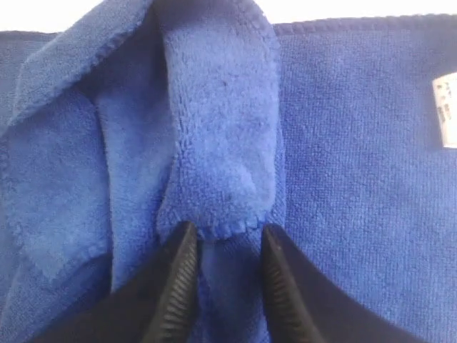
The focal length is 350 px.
**Question:** I need the distance between the fingertips and the white label at pixel [445, 111]. Answer in millimeters.
**Answer:** 96 mm

